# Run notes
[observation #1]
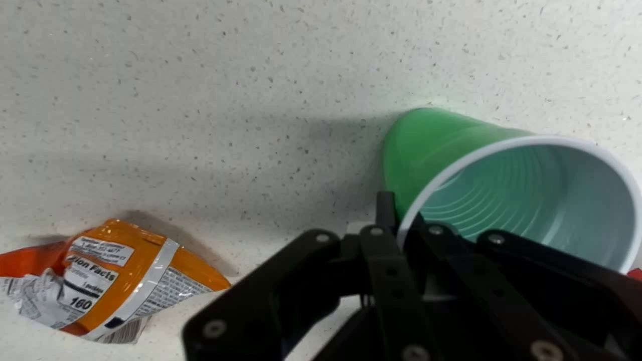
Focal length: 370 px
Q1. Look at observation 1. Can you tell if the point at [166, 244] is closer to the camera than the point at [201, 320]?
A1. Nope

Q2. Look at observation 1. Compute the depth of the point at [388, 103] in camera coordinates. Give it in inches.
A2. 9 inches

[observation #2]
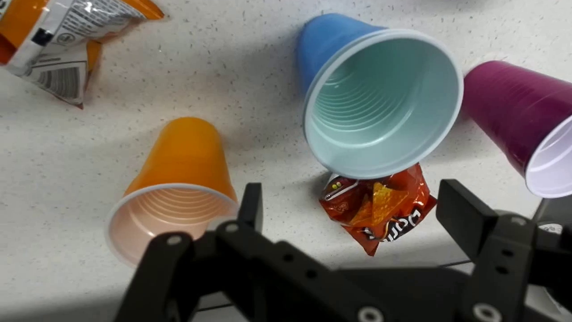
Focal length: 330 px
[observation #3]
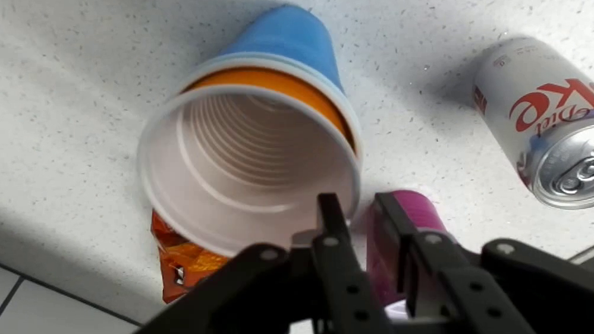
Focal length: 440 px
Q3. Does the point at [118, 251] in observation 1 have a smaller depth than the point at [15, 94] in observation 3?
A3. Yep

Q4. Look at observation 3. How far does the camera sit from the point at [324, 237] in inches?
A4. 5 inches

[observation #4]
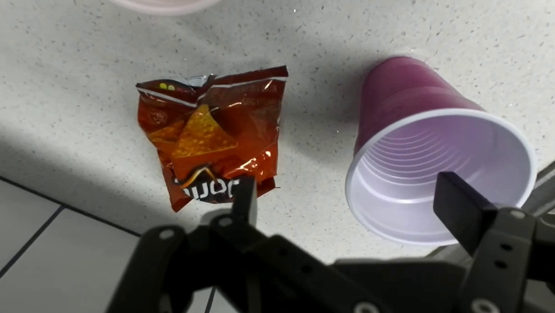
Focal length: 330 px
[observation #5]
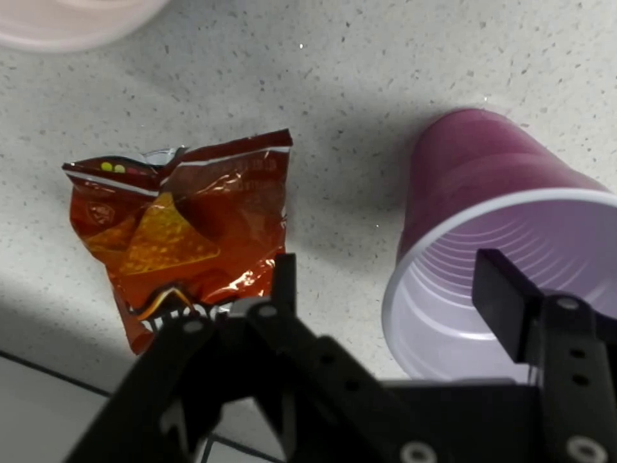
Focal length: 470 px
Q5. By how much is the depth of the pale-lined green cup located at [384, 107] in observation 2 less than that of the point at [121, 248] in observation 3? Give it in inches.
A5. 7 inches

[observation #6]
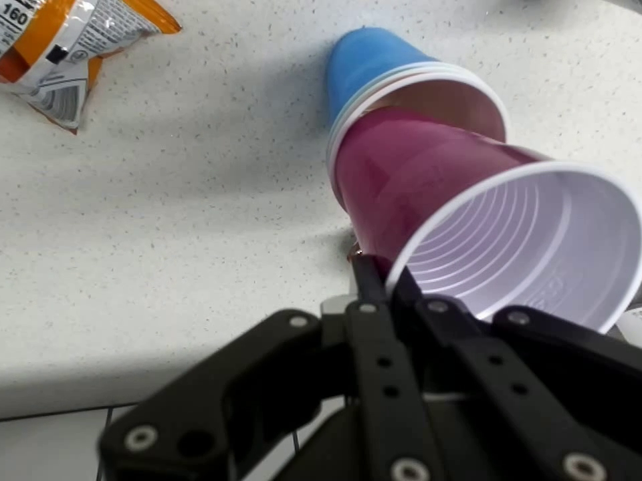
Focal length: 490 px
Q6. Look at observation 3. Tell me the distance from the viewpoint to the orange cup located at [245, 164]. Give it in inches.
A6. 9 inches

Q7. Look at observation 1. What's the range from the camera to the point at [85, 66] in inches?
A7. 9 inches

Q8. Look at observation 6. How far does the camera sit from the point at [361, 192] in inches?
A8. 7 inches

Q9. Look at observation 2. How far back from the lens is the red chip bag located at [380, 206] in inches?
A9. 13 inches

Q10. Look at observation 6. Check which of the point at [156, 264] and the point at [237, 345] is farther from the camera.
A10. The point at [156, 264]

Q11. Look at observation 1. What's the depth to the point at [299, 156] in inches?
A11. 10 inches

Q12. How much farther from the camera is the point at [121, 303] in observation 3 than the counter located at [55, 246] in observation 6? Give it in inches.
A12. 3 inches

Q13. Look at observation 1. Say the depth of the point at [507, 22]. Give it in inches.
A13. 8 inches

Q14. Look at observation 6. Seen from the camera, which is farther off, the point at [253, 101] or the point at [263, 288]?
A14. The point at [263, 288]

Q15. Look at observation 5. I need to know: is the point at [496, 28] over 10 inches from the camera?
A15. Nope

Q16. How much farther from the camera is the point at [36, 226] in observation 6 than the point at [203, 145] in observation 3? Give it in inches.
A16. 7 inches

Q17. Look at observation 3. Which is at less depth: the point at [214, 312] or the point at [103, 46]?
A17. The point at [214, 312]

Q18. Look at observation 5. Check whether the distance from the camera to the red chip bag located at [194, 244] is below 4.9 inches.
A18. Nope

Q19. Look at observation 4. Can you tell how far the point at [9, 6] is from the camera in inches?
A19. 11 inches

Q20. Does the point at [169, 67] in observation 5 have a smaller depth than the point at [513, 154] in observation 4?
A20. Nope

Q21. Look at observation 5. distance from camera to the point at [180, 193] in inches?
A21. 9 inches

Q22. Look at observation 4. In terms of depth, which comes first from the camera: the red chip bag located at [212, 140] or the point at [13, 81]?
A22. The red chip bag located at [212, 140]

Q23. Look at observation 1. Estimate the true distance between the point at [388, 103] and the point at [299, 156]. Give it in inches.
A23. 3 inches

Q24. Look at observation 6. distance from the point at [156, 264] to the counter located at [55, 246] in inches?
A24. 3 inches

